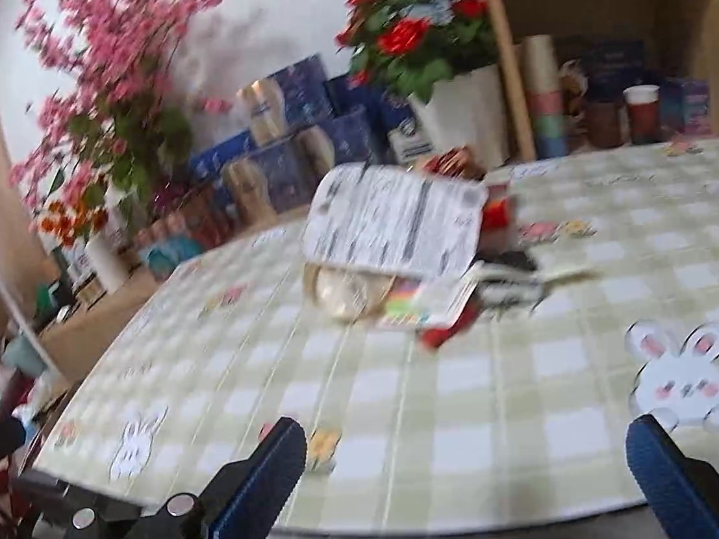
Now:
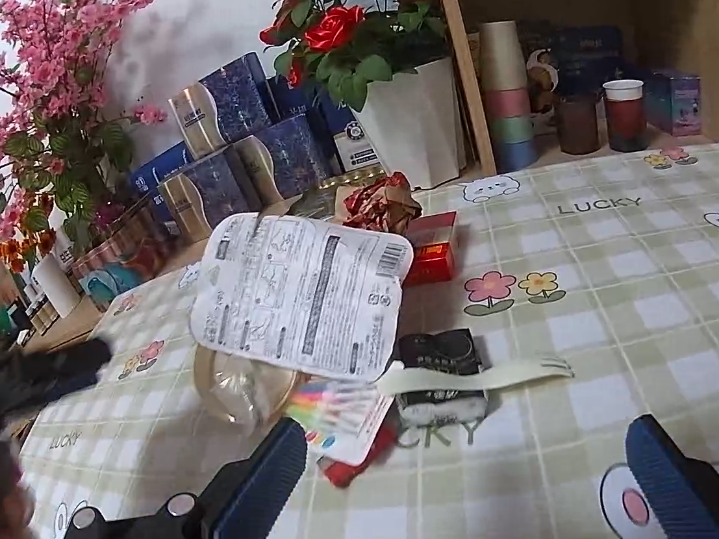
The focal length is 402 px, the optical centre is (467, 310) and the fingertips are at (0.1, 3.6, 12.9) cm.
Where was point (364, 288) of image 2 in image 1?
[451, 215]
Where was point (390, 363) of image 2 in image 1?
[472, 263]
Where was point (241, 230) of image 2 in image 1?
[350, 176]
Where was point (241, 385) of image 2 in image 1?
[347, 288]
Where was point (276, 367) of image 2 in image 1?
[377, 273]
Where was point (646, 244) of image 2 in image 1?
[658, 204]
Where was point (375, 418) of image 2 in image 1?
[461, 299]
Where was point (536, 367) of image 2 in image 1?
[577, 268]
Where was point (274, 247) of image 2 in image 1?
[377, 189]
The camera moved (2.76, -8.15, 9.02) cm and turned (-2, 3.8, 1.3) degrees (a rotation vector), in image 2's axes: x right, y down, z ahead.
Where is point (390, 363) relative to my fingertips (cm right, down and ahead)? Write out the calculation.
Same point in image 1: (472, 263)
Lens distortion: small
Corrected for the turn = (472, 263) rotated by (2, -3.8, -1.3) degrees = (444, 249)
Disparity in y = 249 - 363 = -114 px
Pixels from centre = 249 - 310 = -61 px
Depth = (focal length * move down - pixels from centre * move ahead) / disparity = (402 * (-8.15) - (-61) * 9.02) / (-114) = (-3276.3 - (-550.22)) / (-114) = -2726.08 / (-114) = 23.9 cm
Right of the camera = (x - centre x) * depth / focal length = (390 - 467) * 23.9 / 402 = -4.6 cm
Down from the camera = (y - centre y) * depth / focal length = (363 - 310) * 23.9 / 402 = 3.2 cm
Offset = (right, down, depth) - fingertips = (-4.6, 3.2, 23.9) - (0.1, 3.6, 12.9) = (-4.7, -0.4, 11.0) cm
Is that point where the fingertips would close? no
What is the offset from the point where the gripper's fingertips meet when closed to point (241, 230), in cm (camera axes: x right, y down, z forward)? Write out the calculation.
Same point in image 1: (350, 176)
Lens distortion: too large to triangulate
Depth by eye ~ 26.5 cm
Right of the camera ~ -17.1 cm
Down from the camera ~ -6.0 cm
Offset = (right, down, depth) - fingertips = (-17.1, -6.0, 26.5) - (0.1, 3.6, 12.9) = (-17.2, -9.6, 13.6) cm
Is that point where the fingertips would close? no
